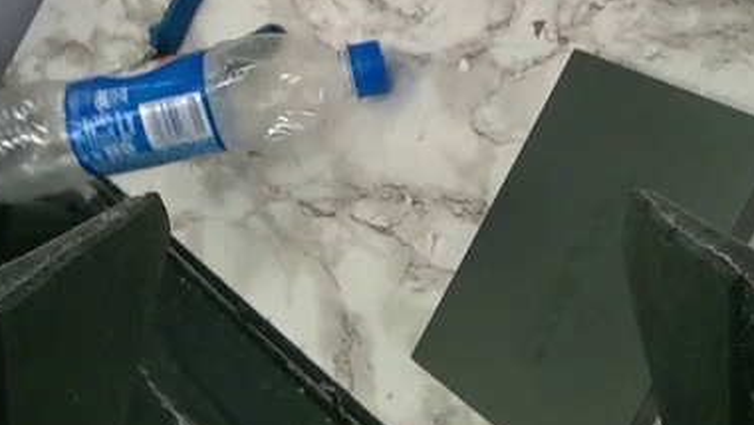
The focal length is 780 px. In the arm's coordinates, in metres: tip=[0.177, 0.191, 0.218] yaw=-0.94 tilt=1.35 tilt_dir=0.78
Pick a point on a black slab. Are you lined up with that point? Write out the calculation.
Black slab: at (530, 336)
Going straight down, the gripper lands at: (702, 338)
Offset right in the image ≈ -0.064 m
Offset up in the image ≈ 0.004 m
Image right, in the arm's axes = (cos(yaw), sin(yaw)) = (cos(-0.94), sin(-0.94)) = (0.590, -0.808)
Image up, in the arm's axes = (-sin(yaw), cos(yaw)) = (0.808, 0.590)
Move = offset right × image right + offset up × image up = -0.064 × (0.590, -0.808) + 0.004 × (0.808, 0.590) = (-0.035, 0.054) m
New position = tip + move = (0.177, 0.191) + (-0.035, 0.054) = (0.142, 0.245) m
Distance to move = √((-0.035)² + 0.054²) = 0.064 m
Lined up (within 0.02 m)? 0.064 ≥ 0.02, so no
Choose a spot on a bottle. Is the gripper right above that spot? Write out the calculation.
Bottle: at (32, 141)
Going straight down, the gripper lands at: (702, 338)
Offset right in the image ≈ -0.312 m
Offset up in the image ≈ 0.120 m
Image right, in the arm's axes = (cos(yaw), sin(yaw)) = (cos(-0.94), sin(-0.94)) = (0.590, -0.808)
Image up, in the arm's axes = (-sin(yaw), cos(yaw)) = (0.808, 0.590)
Move = offset right × image right + offset up × image up = -0.312 × (0.590, -0.808) + 0.120 × (0.808, 0.590) = (-0.087, 0.323) m
New position = tip + move = (0.177, 0.191) + (-0.087, 0.323) = (0.090, 0.514) m
Distance to move = √((-0.087)² + 0.323²) = 0.335 m
Lined up (within 0.02 m)? 0.335 ≥ 0.02, so no
